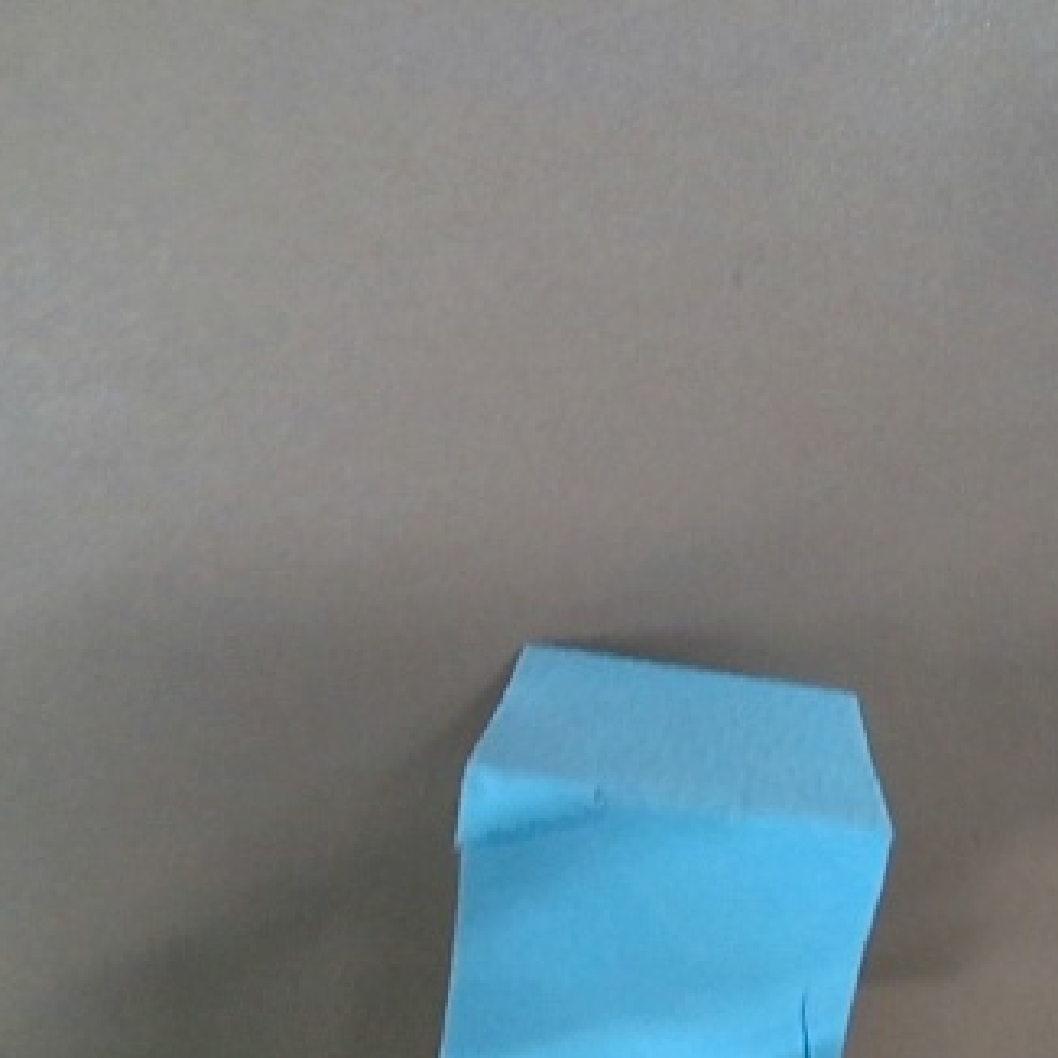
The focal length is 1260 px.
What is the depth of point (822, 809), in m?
0.15
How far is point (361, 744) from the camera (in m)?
0.22
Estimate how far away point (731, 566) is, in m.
0.21
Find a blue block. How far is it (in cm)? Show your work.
Pixel: (673, 825)
Edge pixels: (461, 893), (860, 949)
Apparent size = √((860 − 461)² + (949 − 893)²) = 403 px
Actual size ≈ 4.9 cm
Distance from the camera = focal length × actual size / apparent size = 1260 × 4.9 / 403 = 15.3 cm
